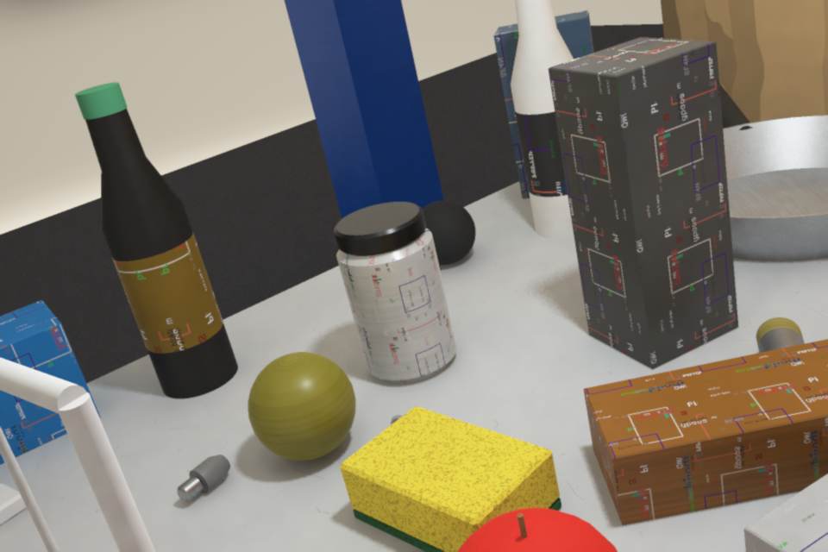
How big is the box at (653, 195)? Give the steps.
Actual size ~ 20.2 cm
Opposite edges: (629, 40), (678, 356)
Apparent size = sqrt((678 - 629)**2 + (356 - 40)**2) = 320 px
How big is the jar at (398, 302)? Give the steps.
Actual size ~ 12.3 cm
Opposite edges: (374, 206), (418, 380)
Apparent size = sqrt((418 - 374)**2 + (380 - 206)**2) = 179 px
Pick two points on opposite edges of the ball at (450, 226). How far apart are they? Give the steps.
Actual size ~ 5.3 cm
Opposite edges: (442, 201), (461, 259)
Apparent size = sqrt((461 - 442)**2 + (259 - 201)**2) = 61 px
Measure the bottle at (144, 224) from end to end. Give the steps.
Actual size ~ 23.4 cm
Opposite edges: (97, 86), (203, 394)
Apparent size = sqrt((203 - 97)**2 + (394 - 86)**2) = 326 px
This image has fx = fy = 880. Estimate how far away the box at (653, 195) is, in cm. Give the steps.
Distance = focal length * actual size / apparent size = 880 * 20.2 / 320 = 55.5 cm
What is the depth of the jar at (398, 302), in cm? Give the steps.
Distance = focal length * actual size / apparent size = 880 * 12.3 / 179 = 60.5 cm
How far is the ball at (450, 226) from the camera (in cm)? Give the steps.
Distance = focal length * actual size / apparent size = 880 * 5.3 / 61 = 76.5 cm
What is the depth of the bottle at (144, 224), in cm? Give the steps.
Distance = focal length * actual size / apparent size = 880 * 23.4 / 326 = 63.2 cm
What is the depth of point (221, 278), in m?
3.357
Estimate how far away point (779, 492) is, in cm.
43.6
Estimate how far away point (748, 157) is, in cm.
82.2
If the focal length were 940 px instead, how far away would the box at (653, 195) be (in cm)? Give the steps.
Distance = focal length * actual size / apparent size = 940 * 20.2 / 320 = 59.3 cm
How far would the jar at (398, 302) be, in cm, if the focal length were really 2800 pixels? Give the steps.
Distance = focal length * actual size / apparent size = 2800 * 12.3 / 179 = 192.4 cm
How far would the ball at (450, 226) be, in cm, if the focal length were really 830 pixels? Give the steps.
Distance = focal length * actual size / apparent size = 830 * 5.3 / 61 = 72.1 cm
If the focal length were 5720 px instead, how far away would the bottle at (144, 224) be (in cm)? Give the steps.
Distance = focal length * actual size / apparent size = 5720 * 23.4 / 326 = 410.6 cm
